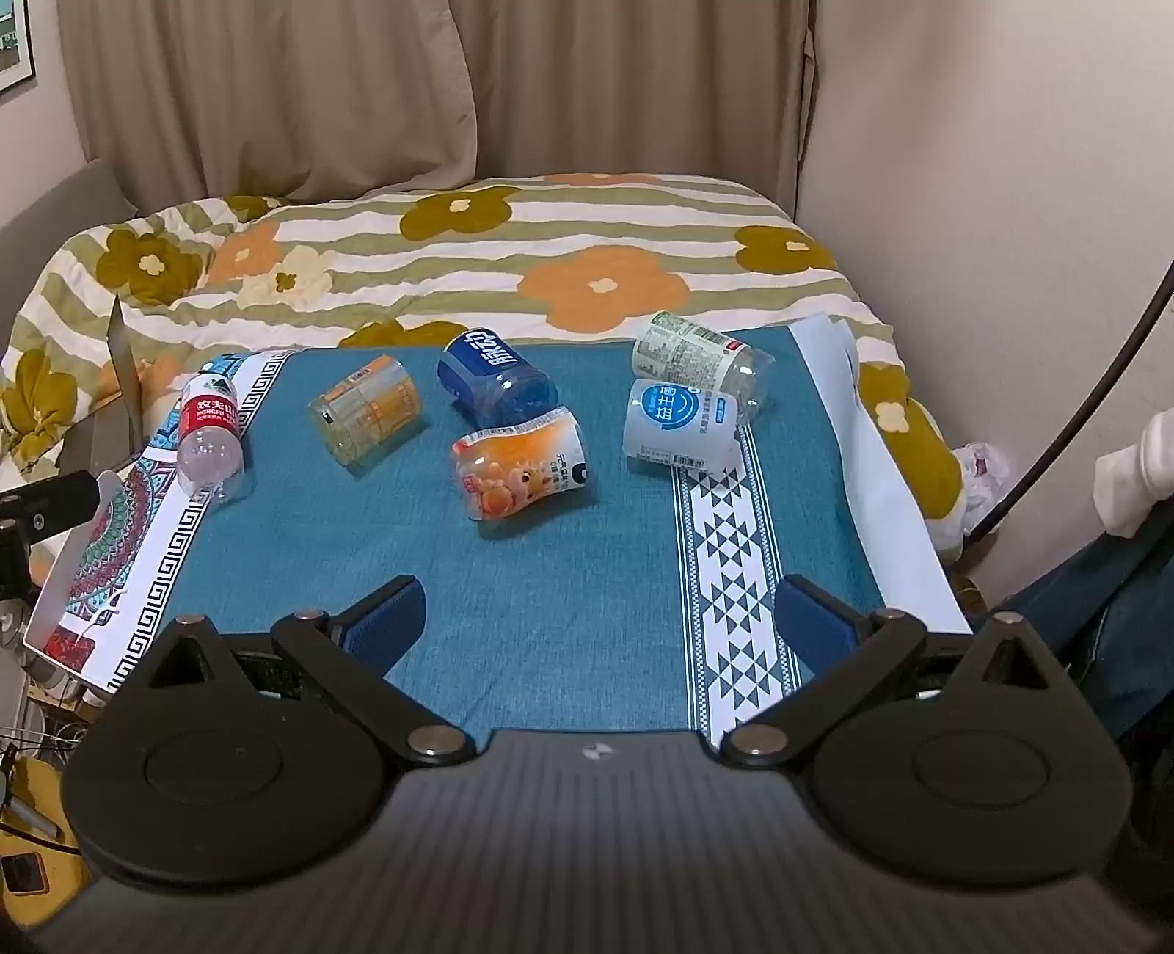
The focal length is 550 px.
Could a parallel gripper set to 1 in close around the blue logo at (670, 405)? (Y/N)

N

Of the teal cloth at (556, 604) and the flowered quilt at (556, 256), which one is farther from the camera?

flowered quilt

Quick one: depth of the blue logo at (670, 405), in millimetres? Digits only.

375

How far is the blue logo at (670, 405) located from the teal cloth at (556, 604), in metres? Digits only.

0.154

